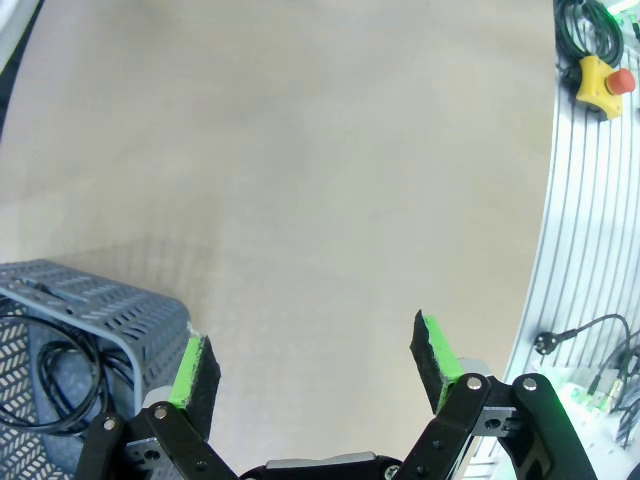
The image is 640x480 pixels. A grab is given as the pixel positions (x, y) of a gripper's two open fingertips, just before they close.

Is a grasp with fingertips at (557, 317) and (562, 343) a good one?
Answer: Yes

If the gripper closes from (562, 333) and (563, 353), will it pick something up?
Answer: No

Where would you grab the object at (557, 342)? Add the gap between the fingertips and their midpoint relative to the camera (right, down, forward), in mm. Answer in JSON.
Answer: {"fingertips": [[559, 347], [560, 314]], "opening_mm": 54, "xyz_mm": [363, 130, 460]}

